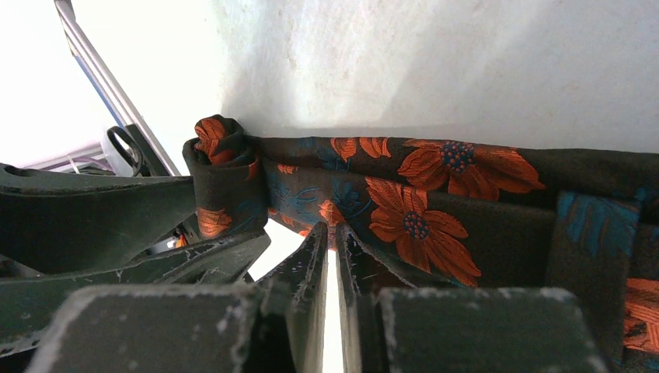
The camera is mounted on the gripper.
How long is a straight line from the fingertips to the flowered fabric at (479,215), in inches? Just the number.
3.0
